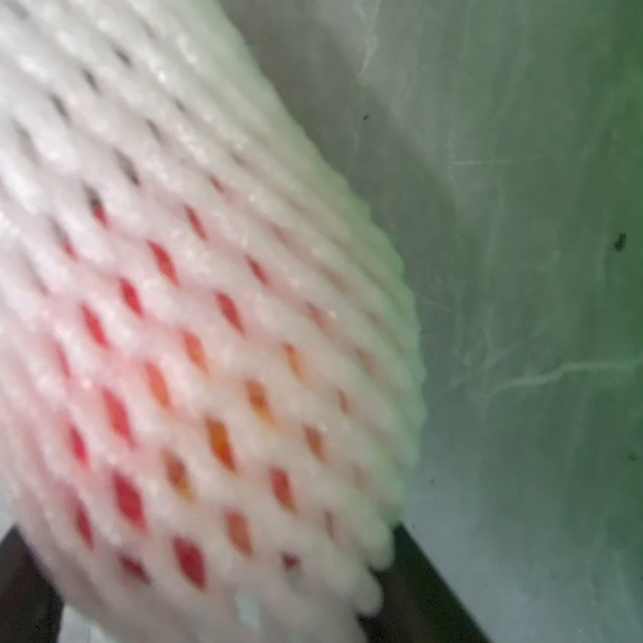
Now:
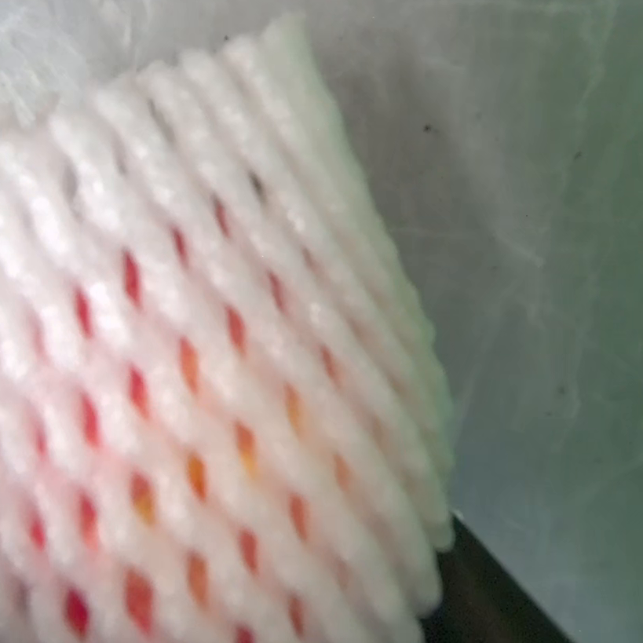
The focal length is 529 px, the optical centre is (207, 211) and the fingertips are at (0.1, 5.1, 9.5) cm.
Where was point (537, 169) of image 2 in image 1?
[332, 134]
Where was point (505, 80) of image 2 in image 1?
[295, 55]
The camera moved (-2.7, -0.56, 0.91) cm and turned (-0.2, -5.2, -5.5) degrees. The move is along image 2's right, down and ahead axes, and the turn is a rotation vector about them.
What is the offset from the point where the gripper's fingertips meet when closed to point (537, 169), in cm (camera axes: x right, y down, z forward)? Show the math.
Same point in image 1: (332, 134)
Lens distortion: small
Without the rotation = (332, 134) rotated by (0.2, 5.2, 5.5) degrees = (391, 145)
Parallax in x = 391 − 537 = -146 px
Pixels from centre = 391 − 207 = 184 px
Depth = (focal length × move right − pixels from centre × move ahead) ÷ parallax = (529 × (-2.7) − 184 × 0.91) ÷ (-146) = (-1428.3 − 167.44) ÷ (-146) = -1595.74 ÷ (-146) = 10.9 cm
Right of the camera = (x − centre x) × depth ÷ focal length = (537 − 207) × 10.9 ÷ 529 = 6.8 cm
Down from the camera = (y − centre y) × depth ÷ focal length = (169 − 211) × 10.9 ÷ 529 = -0.9 cm
Offset = (right, down, depth) − fingertips = (6.8, -0.9, 10.9) − (0.1, 5.1, 9.5) = (6.7, -6.0, 1.4) cm
Between the fingers? no
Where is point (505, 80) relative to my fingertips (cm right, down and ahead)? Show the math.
Same point in image 1: (295, 55)
Lens distortion: small
Without the rotation = (295, 55) rotated by (0.2, 5.2, 5.5) degrees = (360, 61)
Parallax in x = 360 − 505 = -145 px
Pixels from centre = 360 − 207 = 153 px
Depth = (focal length × move right − pixels from centre × move ahead) ÷ parallax = (529 × (-2.7) − 153 × 0.91) ÷ (-145) = (-1428.3 − 139.23) ÷ (-145) = -1567.53 ÷ (-145) = 10.8 cm
Right of the camera ≈ 6.1 cm
Down from the camera ≈ -2.5 cm
Offset = (right, down, depth) − fingertips = (6.1, -2.5, 10.8) − (0.1, 5.1, 9.5) = (6.0, -7.6, 1.3) cm
Between the fingers? no
